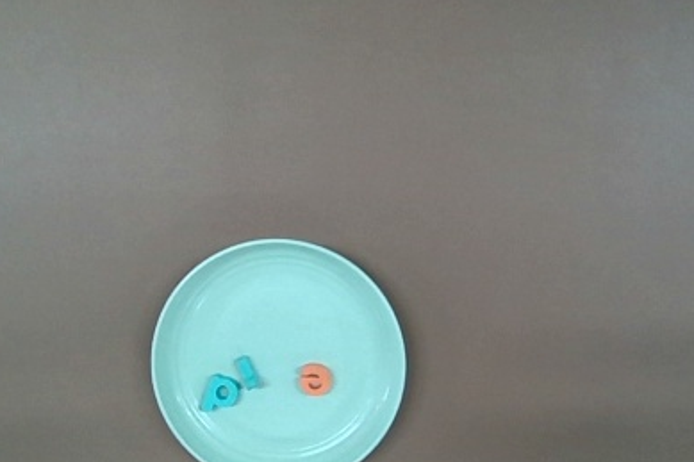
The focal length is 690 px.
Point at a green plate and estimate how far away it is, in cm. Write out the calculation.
Location: (288, 304)
Endpoints: (152, 363), (405, 363)
Size in pixels = 405 - 152 = 253 px
Actual size ≈ 19.9 cm
Distance from the camera = focal length × actual size / size in pixels = 690 × 19.9 / 253 = 54.3 cm
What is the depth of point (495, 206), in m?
0.541
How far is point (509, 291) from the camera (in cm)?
54.8
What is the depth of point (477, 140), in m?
0.537
